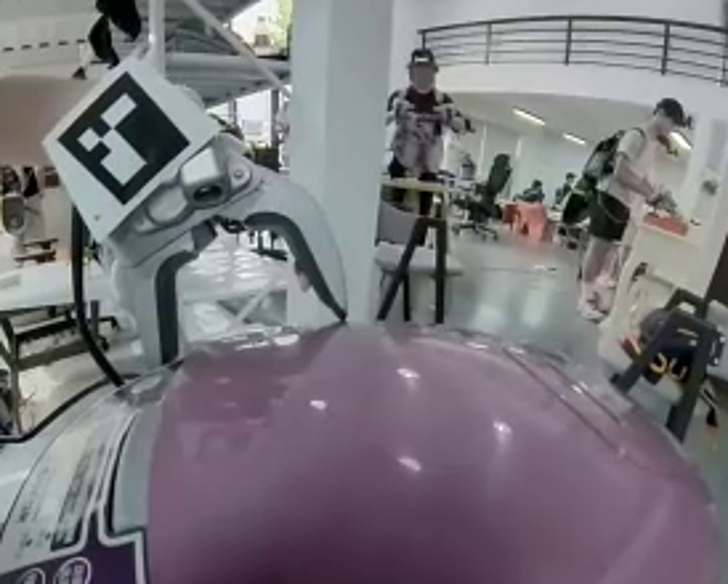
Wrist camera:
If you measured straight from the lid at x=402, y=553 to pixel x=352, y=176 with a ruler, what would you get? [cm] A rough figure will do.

137 cm

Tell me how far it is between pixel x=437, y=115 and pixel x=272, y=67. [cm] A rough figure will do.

200 cm

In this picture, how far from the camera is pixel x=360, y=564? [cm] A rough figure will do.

9 cm

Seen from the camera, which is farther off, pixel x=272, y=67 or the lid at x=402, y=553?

pixel x=272, y=67

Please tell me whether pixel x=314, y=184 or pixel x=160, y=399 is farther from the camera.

pixel x=314, y=184

